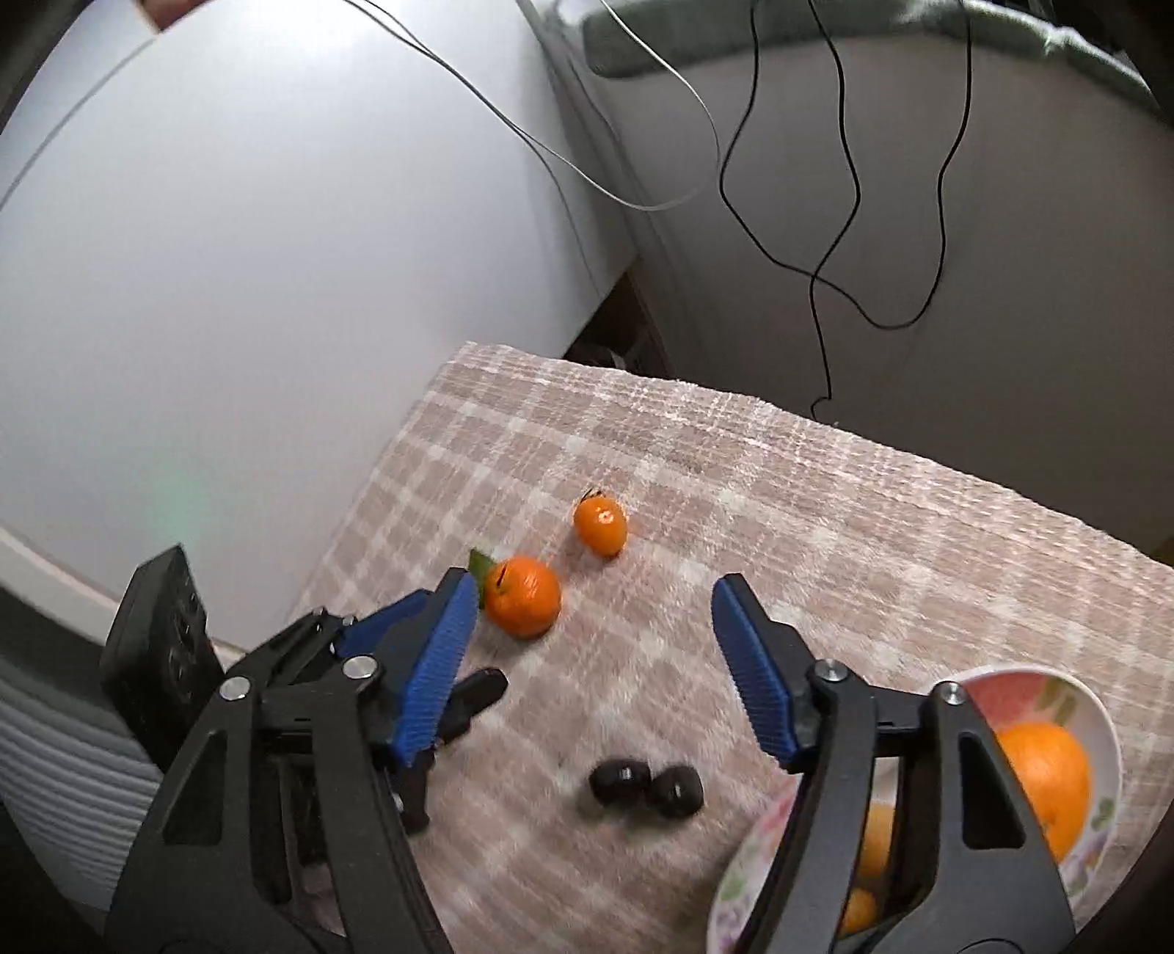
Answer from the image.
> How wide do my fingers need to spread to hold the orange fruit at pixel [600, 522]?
0.030 m
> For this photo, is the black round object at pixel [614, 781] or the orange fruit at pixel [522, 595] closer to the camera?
the black round object
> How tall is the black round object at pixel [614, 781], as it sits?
0.021 m
